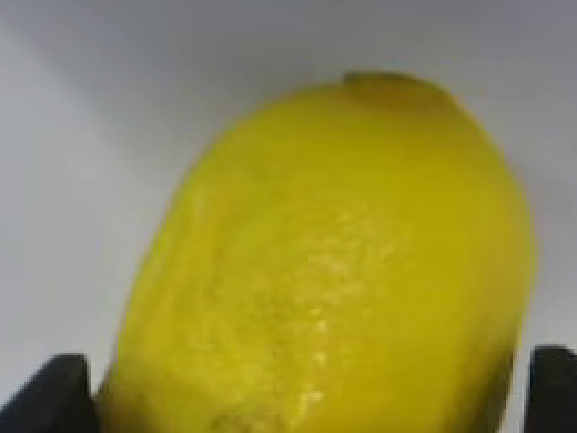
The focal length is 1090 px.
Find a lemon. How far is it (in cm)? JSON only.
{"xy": [300, 398], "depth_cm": 11.1}
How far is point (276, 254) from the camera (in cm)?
11.5
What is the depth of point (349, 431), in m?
0.11
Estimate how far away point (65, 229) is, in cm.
15.2
